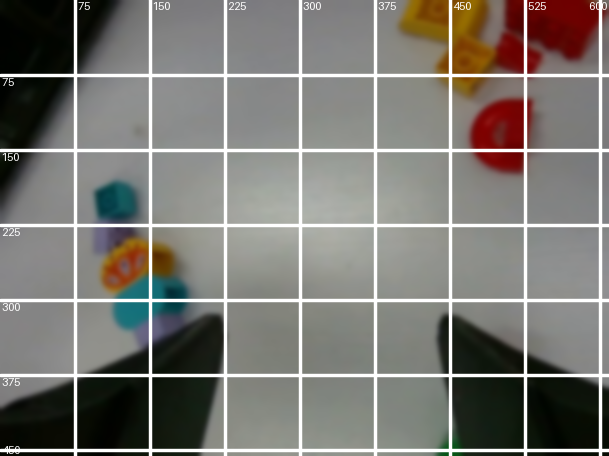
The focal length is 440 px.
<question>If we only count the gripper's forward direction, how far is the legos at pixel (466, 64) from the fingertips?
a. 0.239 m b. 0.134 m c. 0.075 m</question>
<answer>a</answer>
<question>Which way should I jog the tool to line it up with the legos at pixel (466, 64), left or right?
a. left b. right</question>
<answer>b</answer>
